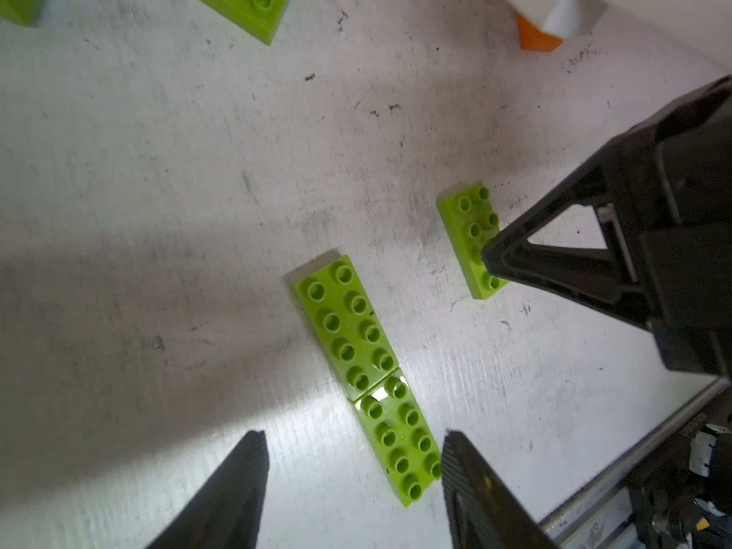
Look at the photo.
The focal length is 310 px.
In the camera image, which way should you move to go from the small green square brick located at [389, 412] toward the lime-green brick located at [258, 21], left or right? Answer: left
In a mirror-image copy of this photo, is the small green square brick located at [389, 412] to the left or right of the lime-green brick located at [258, 21]? Answer: left
